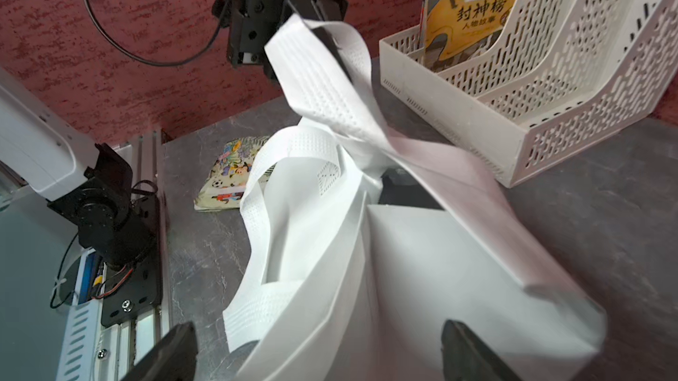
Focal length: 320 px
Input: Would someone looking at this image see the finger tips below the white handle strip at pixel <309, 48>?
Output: Yes.
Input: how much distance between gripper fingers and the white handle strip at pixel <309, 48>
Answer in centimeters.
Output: About 12.3 centimeters straight-line.
